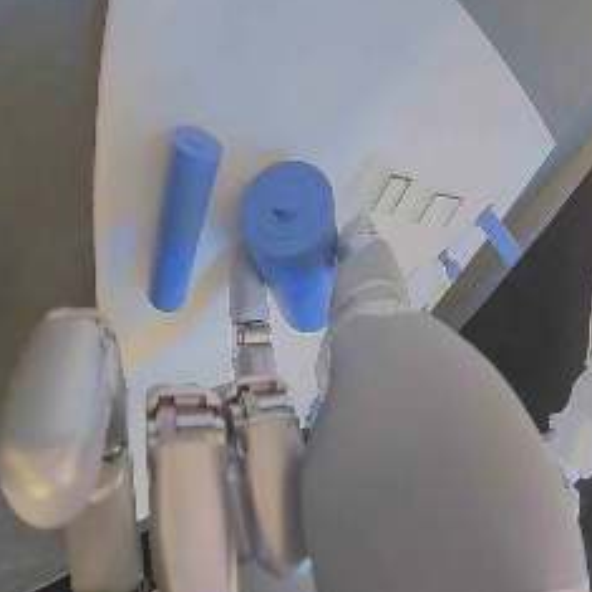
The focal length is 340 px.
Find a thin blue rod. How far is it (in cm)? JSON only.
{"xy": [182, 215], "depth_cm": 8.5}
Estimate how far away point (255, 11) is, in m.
0.069
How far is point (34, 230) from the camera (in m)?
0.072
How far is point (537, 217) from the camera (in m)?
0.481
